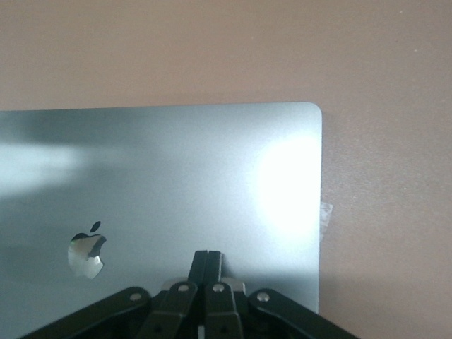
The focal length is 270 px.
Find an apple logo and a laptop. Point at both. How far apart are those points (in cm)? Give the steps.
Apple logo: pixel (83, 251), depth ≈ 18.1 cm
Laptop: pixel (171, 181), depth ≈ 18.0 cm
Difference across the image ≈ 7.5 cm
Depth difference = 18.1 − 18.0 = 0.1 cm
Total distance = √(difference across the image² + depth difference²) = √(7.5² + 0.1²) = 7.5 cm
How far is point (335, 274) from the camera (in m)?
0.158
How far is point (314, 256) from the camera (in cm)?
15.4
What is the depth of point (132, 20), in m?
0.246
